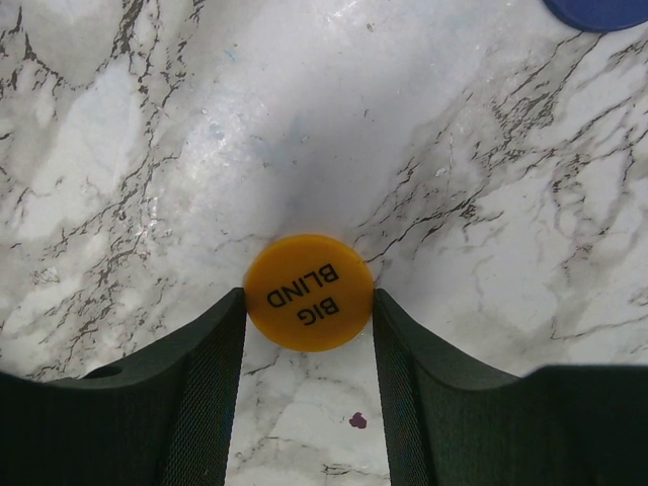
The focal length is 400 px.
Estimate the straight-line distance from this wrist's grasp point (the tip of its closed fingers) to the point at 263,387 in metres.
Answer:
0.051

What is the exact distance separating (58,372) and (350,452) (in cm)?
13.5

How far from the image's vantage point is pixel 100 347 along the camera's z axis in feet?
0.541

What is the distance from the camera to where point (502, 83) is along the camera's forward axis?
0.122 meters

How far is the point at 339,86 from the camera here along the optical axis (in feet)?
0.405

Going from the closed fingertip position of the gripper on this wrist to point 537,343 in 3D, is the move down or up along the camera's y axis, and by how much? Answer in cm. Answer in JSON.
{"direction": "down", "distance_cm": 2.0}

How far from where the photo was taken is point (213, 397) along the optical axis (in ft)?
0.320

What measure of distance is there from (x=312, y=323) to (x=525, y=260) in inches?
3.24

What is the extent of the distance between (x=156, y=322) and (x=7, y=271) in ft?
0.194

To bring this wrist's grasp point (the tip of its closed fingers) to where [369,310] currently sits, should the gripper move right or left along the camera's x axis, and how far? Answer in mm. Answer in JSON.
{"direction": "right", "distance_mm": 22}

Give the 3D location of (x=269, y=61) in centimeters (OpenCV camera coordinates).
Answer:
(-1.8, -5.7, 12.1)

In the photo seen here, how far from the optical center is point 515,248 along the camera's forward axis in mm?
143

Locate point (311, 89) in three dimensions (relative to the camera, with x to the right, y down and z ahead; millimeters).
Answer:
(-5, -49, 124)

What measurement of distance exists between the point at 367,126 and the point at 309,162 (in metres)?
0.022

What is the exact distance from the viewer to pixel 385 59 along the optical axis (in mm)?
120

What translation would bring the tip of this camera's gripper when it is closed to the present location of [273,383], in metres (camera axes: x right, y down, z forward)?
(-0.016, 0.039, 0.021)

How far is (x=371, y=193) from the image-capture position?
0.137 metres

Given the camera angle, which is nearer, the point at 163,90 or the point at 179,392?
the point at 179,392

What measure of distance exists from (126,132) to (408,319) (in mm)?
108

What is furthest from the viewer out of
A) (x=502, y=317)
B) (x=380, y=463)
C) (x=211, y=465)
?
(x=380, y=463)

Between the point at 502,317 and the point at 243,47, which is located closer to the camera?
the point at 243,47

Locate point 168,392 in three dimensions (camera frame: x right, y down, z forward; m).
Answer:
(-0.028, 0.026, 0.071)

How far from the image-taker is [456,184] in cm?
13.5

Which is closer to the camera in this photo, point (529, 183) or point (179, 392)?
point (179, 392)

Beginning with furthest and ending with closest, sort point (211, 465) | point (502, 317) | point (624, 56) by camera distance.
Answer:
point (502, 317), point (624, 56), point (211, 465)

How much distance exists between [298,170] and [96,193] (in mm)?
72

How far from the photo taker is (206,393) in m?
0.092
